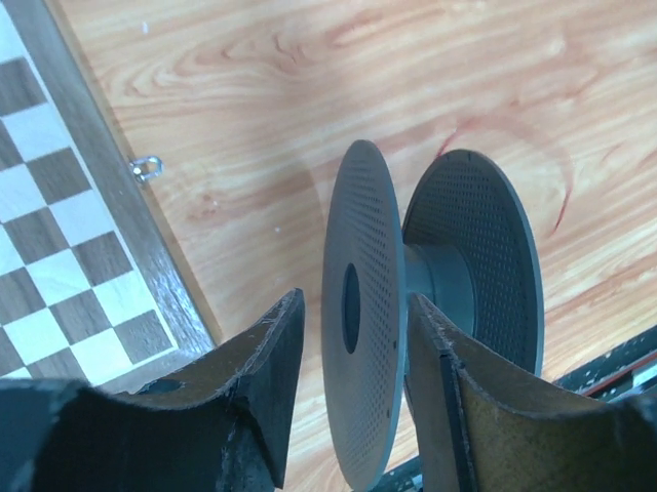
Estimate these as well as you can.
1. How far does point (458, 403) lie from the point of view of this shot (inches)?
3.0 in
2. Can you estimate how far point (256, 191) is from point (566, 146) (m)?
0.283 m
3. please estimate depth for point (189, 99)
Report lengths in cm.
34.0 cm
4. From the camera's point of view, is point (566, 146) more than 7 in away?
yes
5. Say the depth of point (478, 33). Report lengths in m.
0.373 m
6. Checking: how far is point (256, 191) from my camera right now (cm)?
35.3 cm
